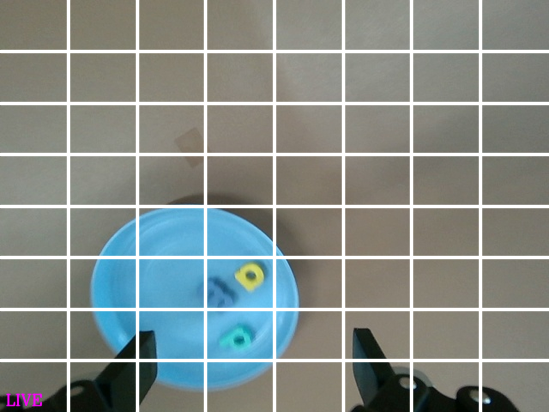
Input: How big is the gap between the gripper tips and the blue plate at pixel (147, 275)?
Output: 20.6 cm.
